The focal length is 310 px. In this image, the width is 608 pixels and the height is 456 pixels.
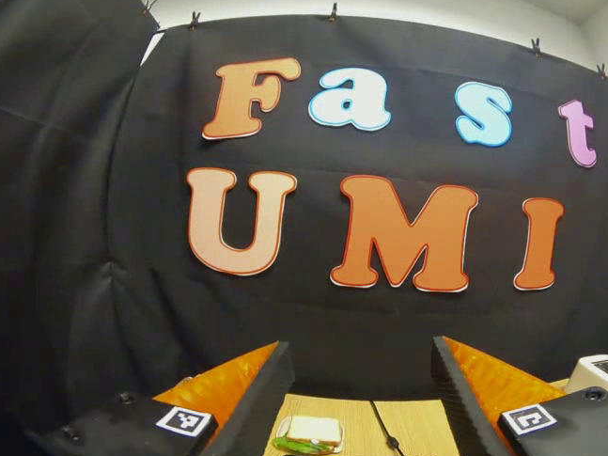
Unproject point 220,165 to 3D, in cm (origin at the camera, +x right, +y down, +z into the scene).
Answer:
(-23.4, -18.9, 78.5)

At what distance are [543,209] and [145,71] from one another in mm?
1408

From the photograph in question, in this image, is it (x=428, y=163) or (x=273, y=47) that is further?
(x=273, y=47)

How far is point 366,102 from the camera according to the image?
2.456ft

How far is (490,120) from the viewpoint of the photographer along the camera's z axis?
0.68 metres

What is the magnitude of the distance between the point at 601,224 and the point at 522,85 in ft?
1.97

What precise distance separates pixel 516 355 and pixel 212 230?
945 millimetres

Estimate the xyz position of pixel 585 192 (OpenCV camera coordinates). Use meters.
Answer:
(0.864, -0.109, 0.618)

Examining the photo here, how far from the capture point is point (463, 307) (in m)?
0.67

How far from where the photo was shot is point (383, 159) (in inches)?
28.23

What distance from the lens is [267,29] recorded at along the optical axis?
0.85 meters

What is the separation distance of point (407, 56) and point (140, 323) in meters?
1.22

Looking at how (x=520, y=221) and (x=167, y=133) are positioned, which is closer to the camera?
(x=520, y=221)

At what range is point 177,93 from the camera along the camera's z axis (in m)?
0.85

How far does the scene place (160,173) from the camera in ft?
2.66

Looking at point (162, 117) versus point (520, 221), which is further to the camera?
point (162, 117)

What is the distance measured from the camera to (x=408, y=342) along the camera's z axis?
700mm

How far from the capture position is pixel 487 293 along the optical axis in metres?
0.66

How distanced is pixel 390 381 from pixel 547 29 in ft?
8.75

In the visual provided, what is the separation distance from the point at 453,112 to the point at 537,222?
0.43 metres

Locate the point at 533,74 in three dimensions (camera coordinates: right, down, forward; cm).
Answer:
(77.1, -60.0, 67.8)
